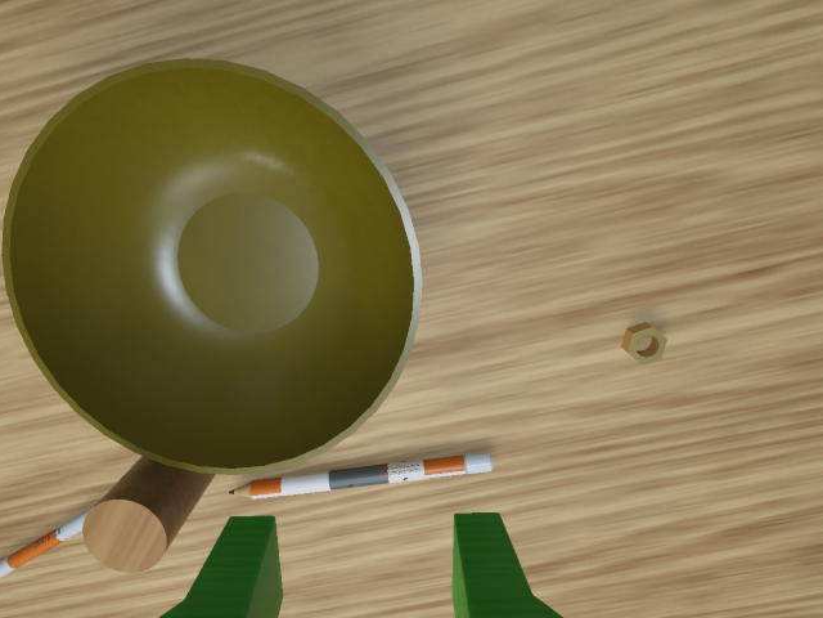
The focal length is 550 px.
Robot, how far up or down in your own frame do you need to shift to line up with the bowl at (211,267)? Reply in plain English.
Around 1.1 inches up, I think.
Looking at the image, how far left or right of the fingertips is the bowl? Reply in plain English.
3.0 inches left, more or less.
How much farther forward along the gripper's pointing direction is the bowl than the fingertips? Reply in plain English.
5.9 inches more.
